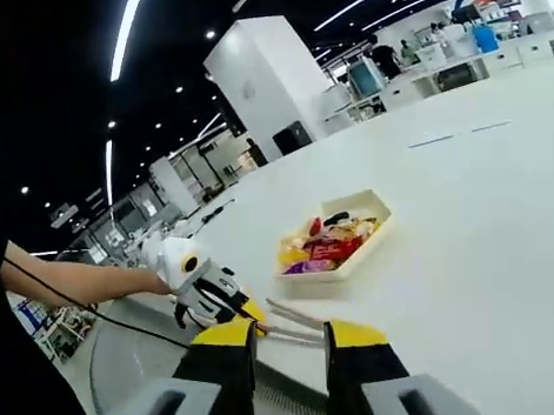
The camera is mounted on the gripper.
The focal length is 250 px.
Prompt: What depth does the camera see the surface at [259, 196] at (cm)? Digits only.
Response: 104.9

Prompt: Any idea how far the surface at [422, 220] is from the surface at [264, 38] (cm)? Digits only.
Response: 333.5

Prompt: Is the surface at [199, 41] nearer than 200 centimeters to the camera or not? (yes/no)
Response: No.

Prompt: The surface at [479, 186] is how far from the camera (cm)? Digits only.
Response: 27.4

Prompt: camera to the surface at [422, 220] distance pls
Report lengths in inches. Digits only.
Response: 12.1

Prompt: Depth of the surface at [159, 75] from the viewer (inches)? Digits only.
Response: 119.4

